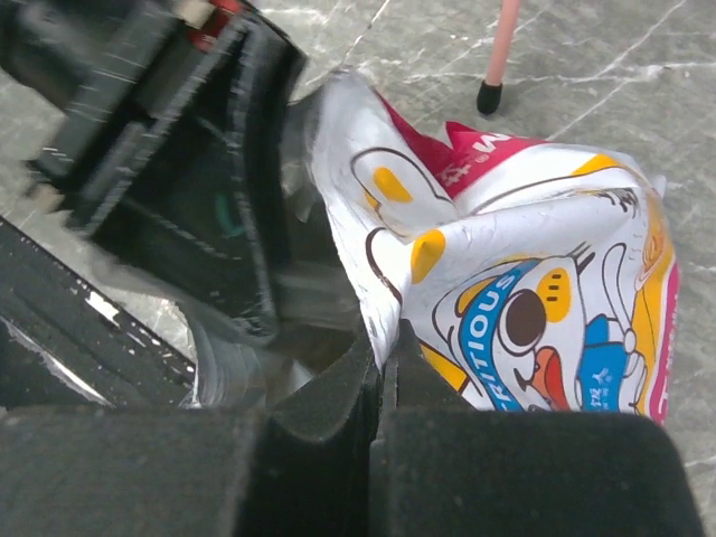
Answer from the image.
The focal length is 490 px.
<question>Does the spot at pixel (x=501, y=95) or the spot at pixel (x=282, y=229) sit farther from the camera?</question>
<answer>The spot at pixel (x=501, y=95)</answer>
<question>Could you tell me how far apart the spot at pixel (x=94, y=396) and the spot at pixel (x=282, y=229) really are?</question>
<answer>0.314 metres</answer>
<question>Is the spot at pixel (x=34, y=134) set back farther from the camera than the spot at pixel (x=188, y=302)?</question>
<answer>Yes</answer>
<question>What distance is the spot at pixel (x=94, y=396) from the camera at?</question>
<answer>0.421 metres</answer>
